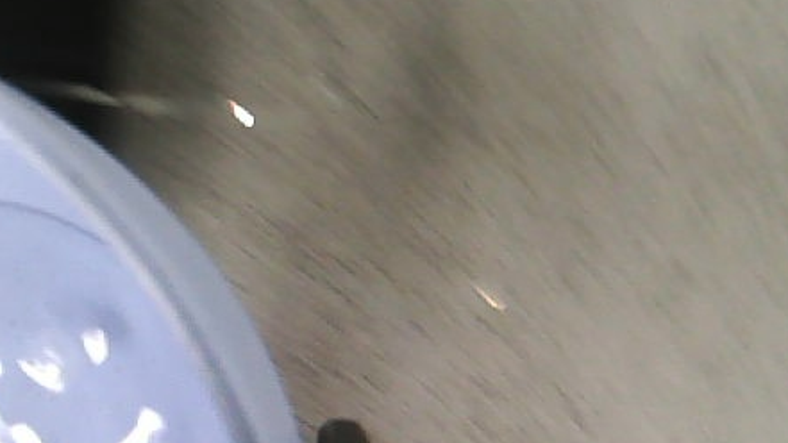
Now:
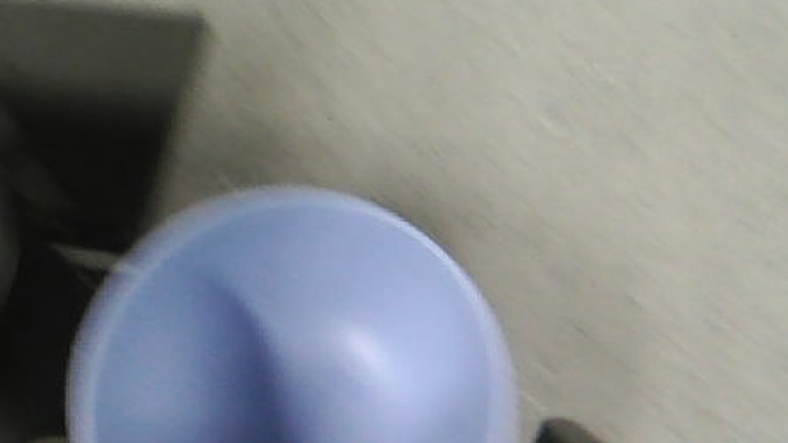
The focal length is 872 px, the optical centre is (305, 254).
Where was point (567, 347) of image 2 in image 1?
out of view
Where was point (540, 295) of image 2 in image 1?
[672, 391]
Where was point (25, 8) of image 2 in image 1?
out of view
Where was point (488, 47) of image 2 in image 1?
out of view
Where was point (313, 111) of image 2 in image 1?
[315, 77]
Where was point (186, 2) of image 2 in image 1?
out of view
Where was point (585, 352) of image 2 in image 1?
out of view
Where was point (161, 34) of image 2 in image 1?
out of view
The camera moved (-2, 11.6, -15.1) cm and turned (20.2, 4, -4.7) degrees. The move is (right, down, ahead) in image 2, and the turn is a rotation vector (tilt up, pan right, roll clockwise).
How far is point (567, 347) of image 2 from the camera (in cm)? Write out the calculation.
In image 1: out of view, so can't triangulate
Depth by eye ≈ 36.9 cm
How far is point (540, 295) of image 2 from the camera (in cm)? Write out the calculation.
In image 1: (672, 391)
Lens distortion: small
Corrected for the turn = (672, 391) rotated by (-20.2, -4, 4.7) degrees = (619, 763)
Parallax in y = 763 − 295 = 468 px
Pixels from centre = 763 − 254 = 509 px
Depth = (focal length × move down − pixels from centre × move ahead) / parallax = (872 × 11.6 − 509 × (-15.1)) / 468 = (10115.2 − (-7685.9)) / 468 = 17801.1 / 468 = 38.0 cm
